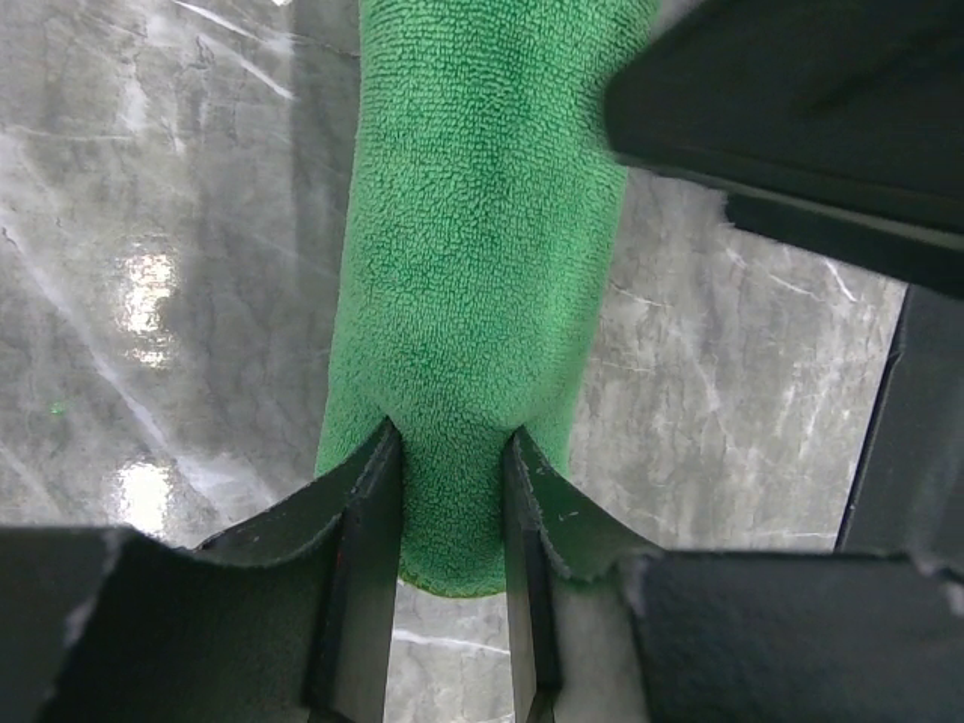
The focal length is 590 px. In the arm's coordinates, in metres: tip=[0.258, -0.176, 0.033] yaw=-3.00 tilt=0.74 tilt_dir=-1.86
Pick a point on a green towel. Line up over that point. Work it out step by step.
Green towel: pixel (482, 271)
Going straight down, the gripper lands at: (456, 435)
Gap right in the image ≈ -0.002 m
Gap up in the image ≈ 0.043 m
Image right, in the arm's axes = (cos(yaw), sin(yaw)) = (cos(-3.00), sin(-3.00)) = (-0.990, -0.141)
Image up, in the arm's axes = (-sin(yaw), cos(yaw)) = (0.141, -0.990)
Move = gap right × image right + gap up × image up = -0.002 × (-0.990, -0.141) + 0.043 × (0.141, -0.990) = (0.008, -0.042) m
Target = tip + move = (0.258, -0.176) + (0.008, -0.042) = (0.266, -0.218) m
Distance to move = √(0.008² + (-0.042)²) = 0.043 m
Already lined up (within 0.02 m)? 0.043 ≥ 0.02, so no
